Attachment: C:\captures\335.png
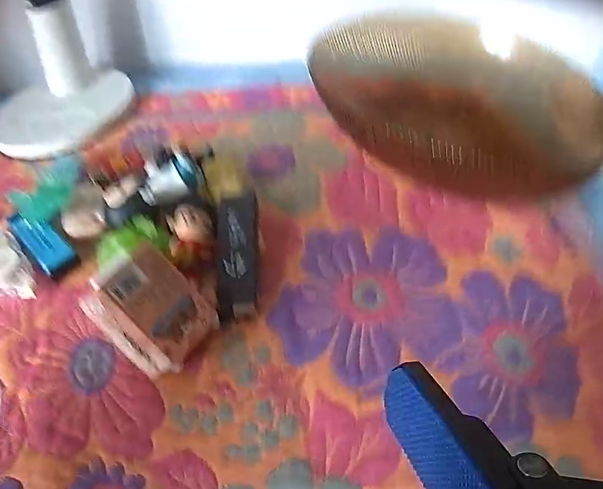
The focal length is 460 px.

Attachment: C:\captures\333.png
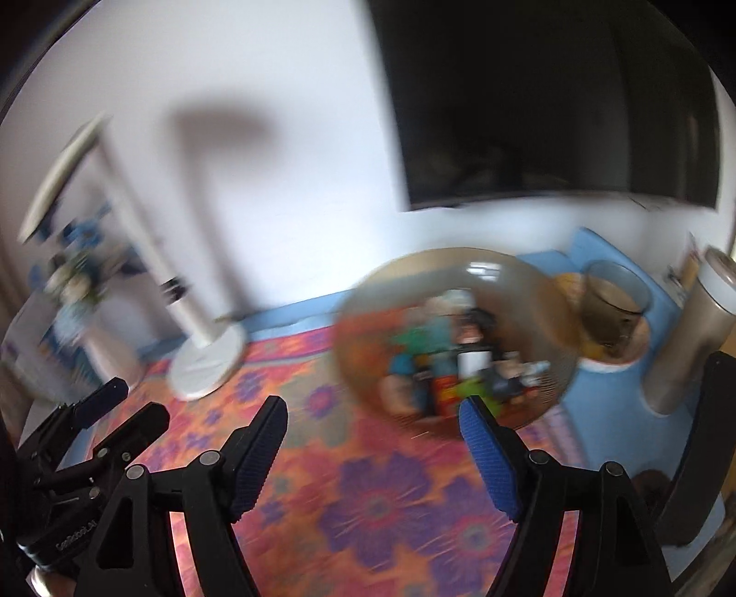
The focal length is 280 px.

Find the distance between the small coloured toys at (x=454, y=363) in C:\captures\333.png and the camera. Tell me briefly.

Around 29.9 centimetres.

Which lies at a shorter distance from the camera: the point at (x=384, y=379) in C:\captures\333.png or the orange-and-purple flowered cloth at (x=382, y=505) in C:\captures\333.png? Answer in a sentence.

The orange-and-purple flowered cloth at (x=382, y=505) in C:\captures\333.png is the nearer one.

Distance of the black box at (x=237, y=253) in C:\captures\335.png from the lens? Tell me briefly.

Maybe 26.6 centimetres.

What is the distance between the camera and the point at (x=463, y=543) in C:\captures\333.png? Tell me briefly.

Its depth is about 17.9 centimetres.

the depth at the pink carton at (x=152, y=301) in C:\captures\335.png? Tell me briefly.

That's 21.9 centimetres.

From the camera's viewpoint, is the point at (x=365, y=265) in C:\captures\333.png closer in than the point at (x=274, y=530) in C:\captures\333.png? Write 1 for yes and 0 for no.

0

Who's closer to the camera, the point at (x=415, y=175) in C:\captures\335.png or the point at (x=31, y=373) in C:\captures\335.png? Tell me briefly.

The point at (x=31, y=373) in C:\captures\335.png sits closer.

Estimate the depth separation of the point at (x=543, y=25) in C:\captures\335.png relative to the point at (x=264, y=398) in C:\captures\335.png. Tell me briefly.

The point at (x=543, y=25) in C:\captures\335.png is farther by 27.9 centimetres.

